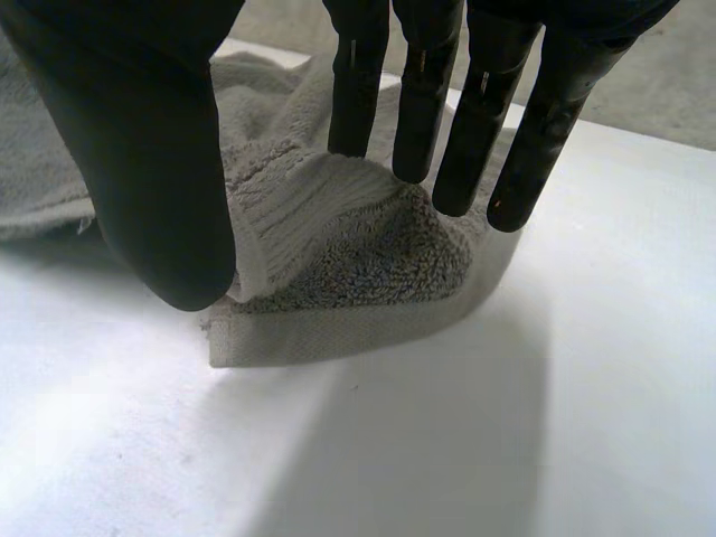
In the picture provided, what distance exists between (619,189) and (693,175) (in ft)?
0.403

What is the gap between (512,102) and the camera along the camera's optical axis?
0.591 m

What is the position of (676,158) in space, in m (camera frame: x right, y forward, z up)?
(0.367, 0.497, 0.121)

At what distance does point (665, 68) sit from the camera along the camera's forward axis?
51.7 cm

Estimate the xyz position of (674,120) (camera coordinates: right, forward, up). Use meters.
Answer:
(0.393, 0.536, 0.178)

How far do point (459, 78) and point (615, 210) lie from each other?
1.041 feet

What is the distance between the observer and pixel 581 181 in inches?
16.58

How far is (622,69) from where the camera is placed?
0.532 metres

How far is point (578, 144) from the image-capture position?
1.612ft

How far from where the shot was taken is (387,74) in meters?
0.641

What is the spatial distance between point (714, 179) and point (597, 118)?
15.7 cm

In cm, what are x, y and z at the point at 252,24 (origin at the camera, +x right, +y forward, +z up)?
(-15.9, 68.6, 37.7)

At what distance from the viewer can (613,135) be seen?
52.5cm

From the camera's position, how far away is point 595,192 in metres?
0.406

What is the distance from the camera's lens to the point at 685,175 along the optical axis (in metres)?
0.463
